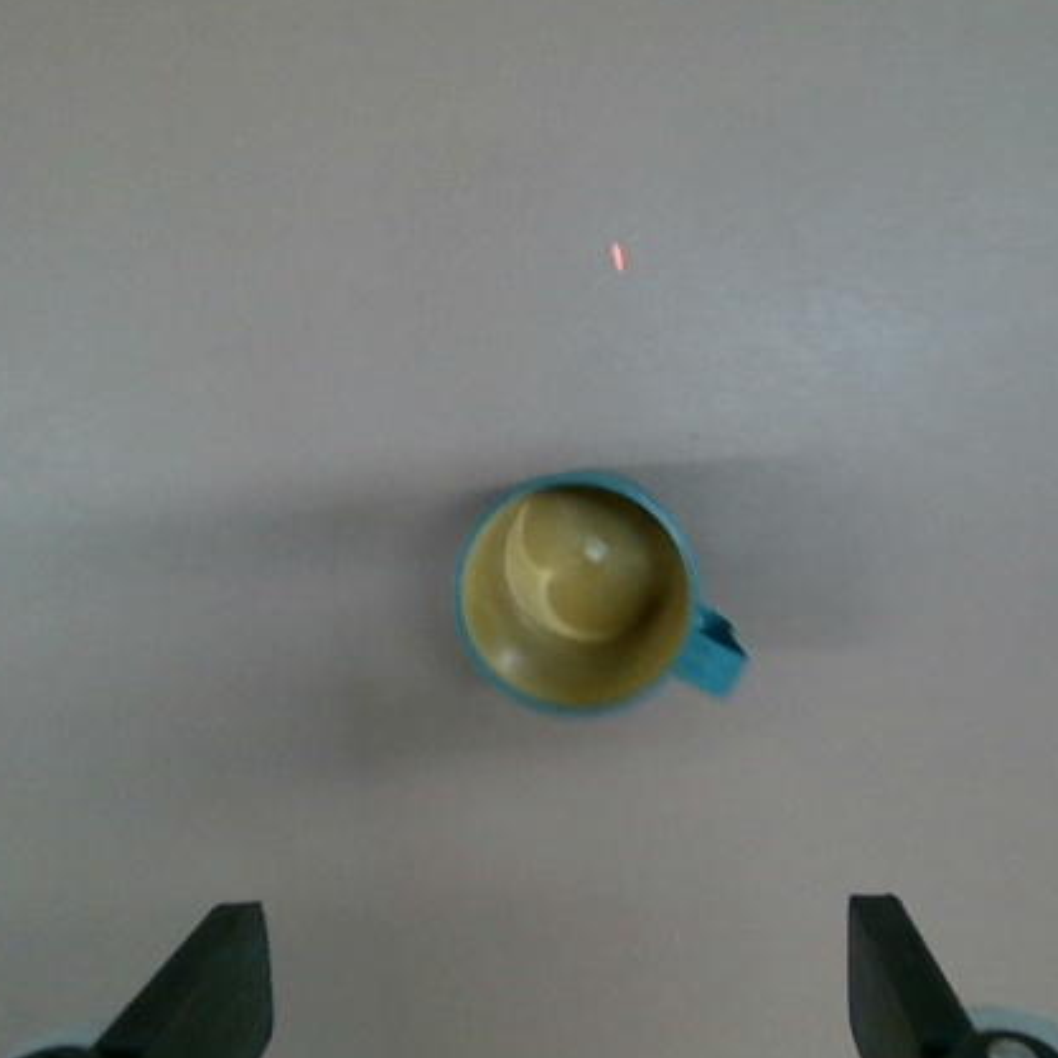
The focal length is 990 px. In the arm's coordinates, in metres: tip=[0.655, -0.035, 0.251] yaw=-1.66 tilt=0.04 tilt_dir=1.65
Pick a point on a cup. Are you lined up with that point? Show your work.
Cup: at (581, 611)
Going straight down, the gripper lands at: (618, 625)
Error right in the picture ≈ -0.016 m
Error up in the picture ≈ 0.006 m
Picture right, in the arm's axes = (cos(yaw), sin(yaw)) = (cos(-1.66), sin(-1.66)) = (-0.089, -0.996)
Picture up, in the arm's axes = (-sin(yaw), cos(yaw)) = (0.996, -0.089)
Move = error right × picture right + error up × picture up = -0.016 × (-0.089, -0.996) + 0.006 × (0.996, -0.089) = (0.007, 0.015) m
Goal = tip + move = (0.655, -0.035) + (0.007, 0.015) = (0.662, -0.020) m
Length of the move = √(0.007² + 0.015²) = 0.017 m
Lined up (within 0.02 m)? 0.017 < 0.02, so yes
